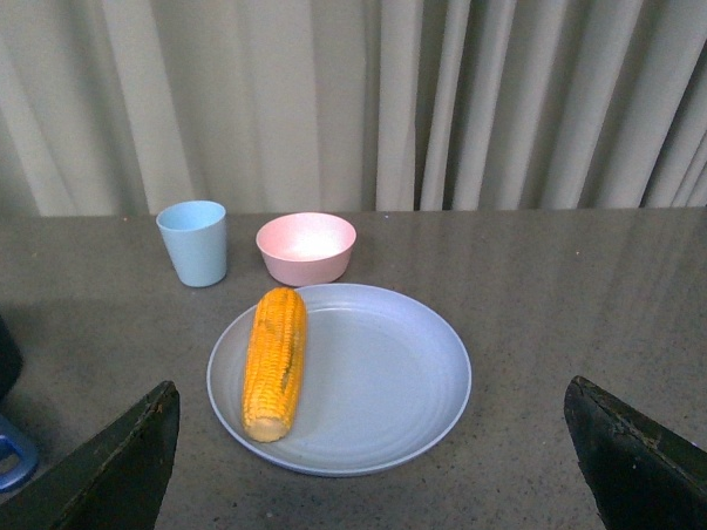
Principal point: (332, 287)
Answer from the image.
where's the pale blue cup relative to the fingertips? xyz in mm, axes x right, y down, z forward (-142, -79, 405)
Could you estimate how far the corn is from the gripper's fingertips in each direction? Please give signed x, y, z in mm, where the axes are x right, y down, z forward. (-53, 48, 261)
